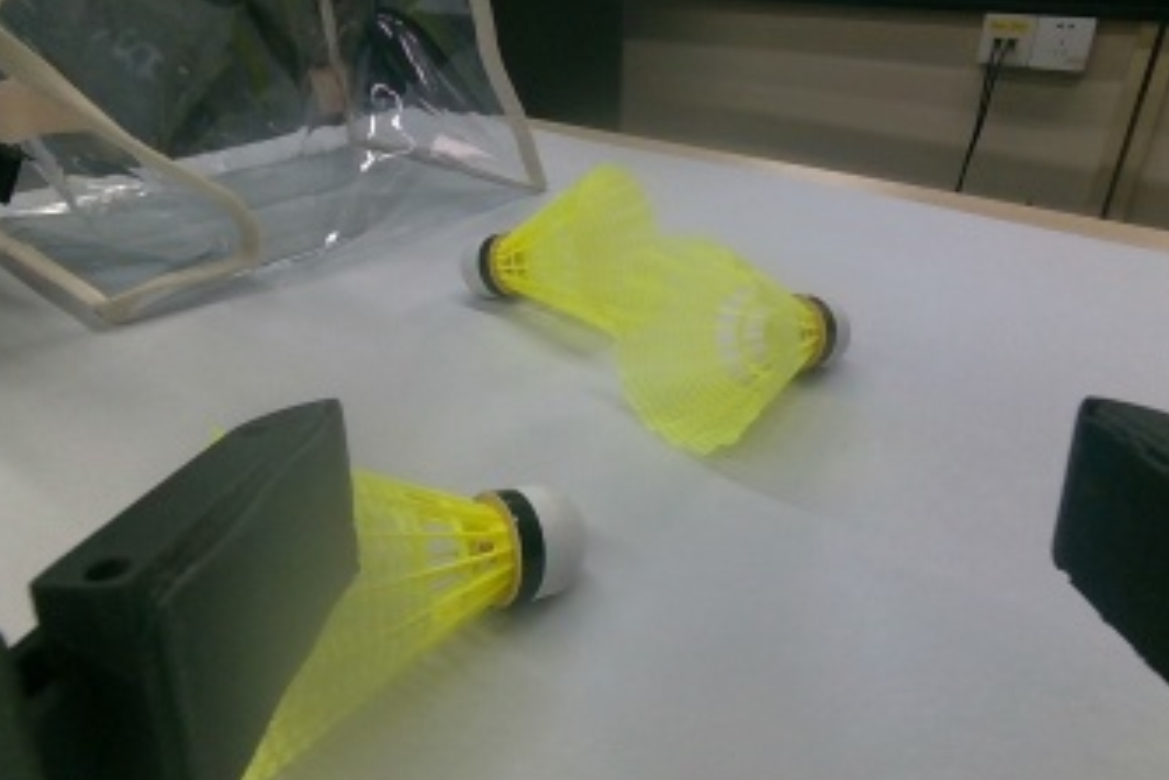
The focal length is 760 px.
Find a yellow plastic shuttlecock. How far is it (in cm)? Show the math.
Location: (558, 264)
Edge pixels: (539, 213), (612, 328)
Size in the image = √((612 − 539)² + (328 − 213)²) = 136 px
Actual size ≈ 5.4 cm
Depth = focal length × actual size / size in the image = 760 × 5.4 / 136 = 30.2 cm
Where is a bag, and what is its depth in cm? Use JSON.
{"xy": [253, 106], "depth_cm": 35.5}
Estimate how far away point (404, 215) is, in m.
0.423
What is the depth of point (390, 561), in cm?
14.6
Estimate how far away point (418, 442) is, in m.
0.240
